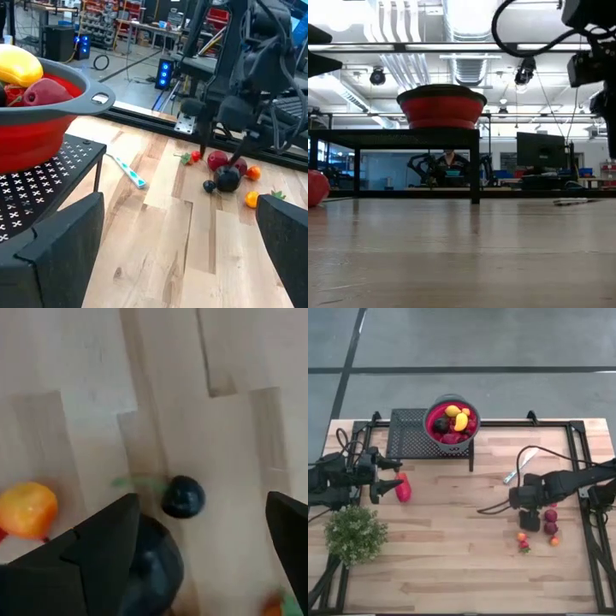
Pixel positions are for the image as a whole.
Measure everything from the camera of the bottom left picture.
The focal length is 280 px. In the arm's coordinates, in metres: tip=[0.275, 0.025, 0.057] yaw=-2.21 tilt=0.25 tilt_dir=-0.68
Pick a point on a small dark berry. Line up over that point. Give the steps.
Small dark berry: pixel (182, 496)
Spot straight below the gripper: (199, 483)
Offset right in the picture ~ -0.009 m
Offset up in the picture ~ -0.006 m
Picture right, in the arm's axes = (cos(yaw), sin(yaw)) = (cos(-2.21), sin(-2.21)) = (-0.597, -0.803)
Picture up, in the arm's axes = (-sin(yaw), cos(yaw)) = (0.803, -0.597)
Move = offset right * picture right + offset up * picture up = -0.009 * (-0.597, -0.803) + (-0.006) * (0.803, -0.597) = (0.001, 0.011) m
New position = tip + move = (0.275, 0.025) + (0.001, 0.011) = (0.276, 0.036) m
Length of the move = sqrt(0.001**2 + 0.011**2) = 0.011 m
Already lined up (within 0.02 m)? 0.011 < 0.02, so yes
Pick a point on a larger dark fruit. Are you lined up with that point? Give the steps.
Larger dark fruit: pixel (154, 565)
Spot straight below the gripper: (199, 483)
Offset right in the picture ~ -0.024 m
Offset up in the picture ~ -0.040 m
Picture right, in the arm's axes = (cos(yaw), sin(yaw)) = (cos(-2.21), sin(-2.21)) = (-0.597, -0.803)
Picture up, in the arm's axes = (-sin(yaw), cos(yaw)) = (0.803, -0.597)
Move = offset right * picture right + offset up * picture up = -0.024 * (-0.597, -0.803) + (-0.040) * (0.803, -0.597) = (-0.018, 0.043) m
New position = tip + move = (0.275, 0.025) + (-0.018, 0.043) = (0.257, 0.068) m
Length of the move = sqrt((-0.018)**2 + 0.043**2) = 0.047 m
Lined up (within 0.02 m)? 0.047 >= 0.02, so no
